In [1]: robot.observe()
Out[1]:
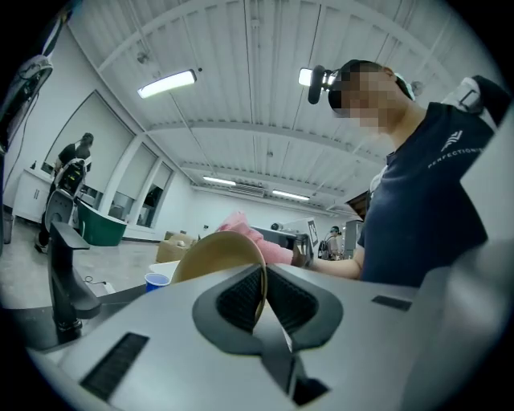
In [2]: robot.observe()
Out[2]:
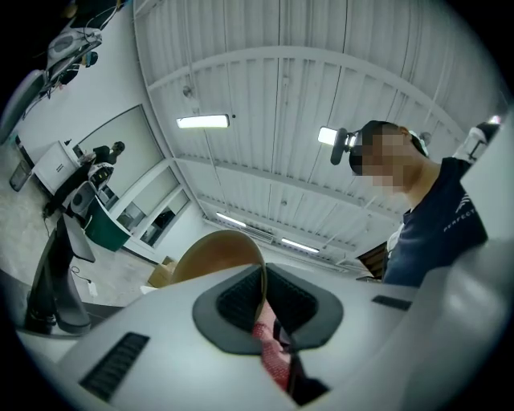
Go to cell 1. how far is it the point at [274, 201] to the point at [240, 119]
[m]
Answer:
~3.28m.
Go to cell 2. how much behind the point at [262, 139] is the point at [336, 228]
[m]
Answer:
~0.94m.
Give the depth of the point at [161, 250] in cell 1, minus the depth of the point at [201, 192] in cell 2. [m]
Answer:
-2.11m.
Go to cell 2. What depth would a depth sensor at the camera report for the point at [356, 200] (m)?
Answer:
~1.96m.
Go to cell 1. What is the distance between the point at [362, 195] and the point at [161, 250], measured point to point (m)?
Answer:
~5.49m.
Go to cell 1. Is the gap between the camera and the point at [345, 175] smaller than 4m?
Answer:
Yep.
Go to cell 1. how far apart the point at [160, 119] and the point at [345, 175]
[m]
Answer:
~4.76m.
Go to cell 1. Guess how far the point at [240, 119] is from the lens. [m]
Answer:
~1.98m.
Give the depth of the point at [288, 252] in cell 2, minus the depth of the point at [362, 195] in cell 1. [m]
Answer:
1.35m.
